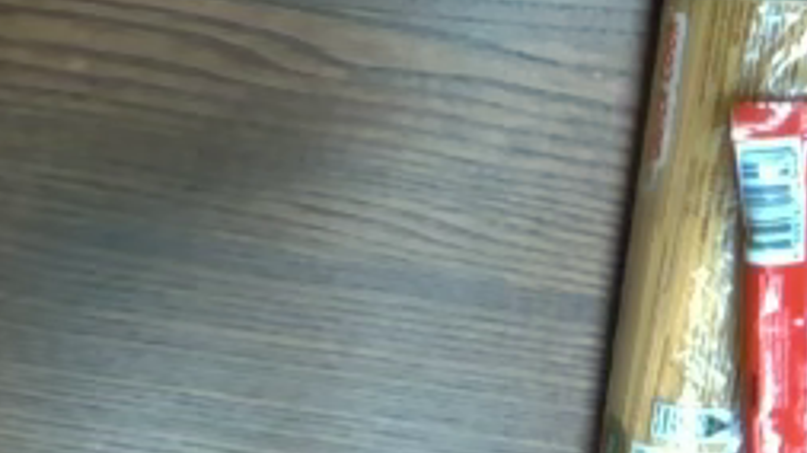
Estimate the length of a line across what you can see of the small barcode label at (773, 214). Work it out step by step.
True size ≈ 3.2 cm
Edges: (769, 138), (776, 263)
Size in pixels = √((776 − 769)² + (263 − 138)²) = 125 px
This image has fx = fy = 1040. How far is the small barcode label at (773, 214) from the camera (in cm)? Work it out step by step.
Depth = focal length × true size ÷ size in pixels = 1040 × 3.2 ÷ 125 = 26.6 cm
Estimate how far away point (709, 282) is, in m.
0.28
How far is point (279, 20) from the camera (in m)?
0.29
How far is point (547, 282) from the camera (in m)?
0.31
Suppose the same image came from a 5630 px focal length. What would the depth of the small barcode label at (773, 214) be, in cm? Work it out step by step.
Depth = focal length × true size ÷ size in pixels = 5630 × 3.2 ÷ 125 = 144.1 cm
